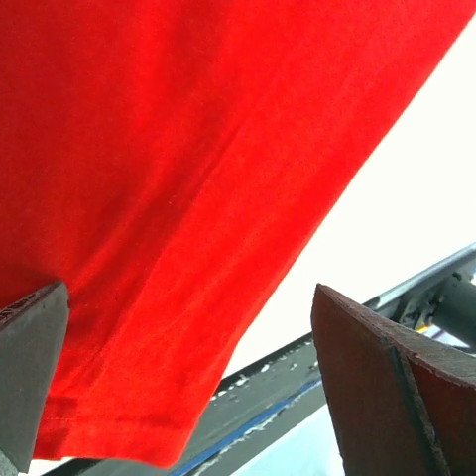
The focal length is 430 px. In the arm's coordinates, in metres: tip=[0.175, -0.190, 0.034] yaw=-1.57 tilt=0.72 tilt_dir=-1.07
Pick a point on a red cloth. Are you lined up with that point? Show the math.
Red cloth: at (113, 146)
Where the gripper would land, going straight down: (149, 261)
Gap right in the picture ≈ -0.010 m
Gap up in the picture ≈ 0.048 m
Picture right, in the arm's axes = (cos(yaw), sin(yaw)) = (cos(-1.57), sin(-1.57)) = (0.001, -1.000)
Picture up, in the arm's axes = (-sin(yaw), cos(yaw)) = (1.000, 0.001)
Move = gap right × picture right + gap up × picture up = -0.010 × (0.001, -1.000) + 0.048 × (1.000, 0.001) = (0.048, 0.010) m
Target = tip + move = (0.175, -0.190) + (0.048, 0.010) = (0.223, -0.180) m
Distance to move = √(0.048² + 0.010²) = 0.049 m
Lined up (within 0.02 m)? 0.049 ≥ 0.02, so no
